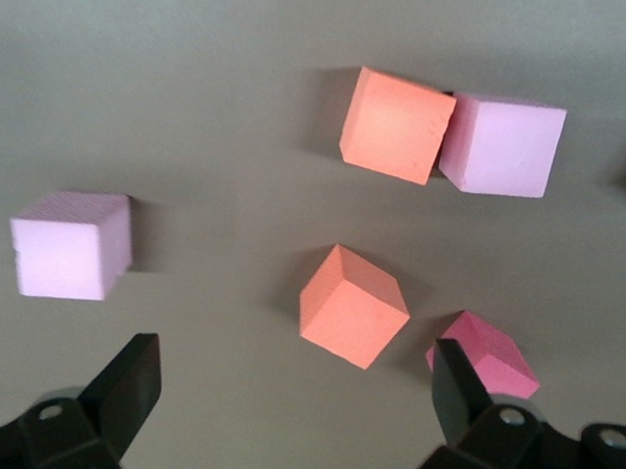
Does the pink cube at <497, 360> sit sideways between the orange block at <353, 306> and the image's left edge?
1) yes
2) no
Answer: 2)
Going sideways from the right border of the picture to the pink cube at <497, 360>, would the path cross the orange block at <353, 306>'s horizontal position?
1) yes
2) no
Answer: 2)
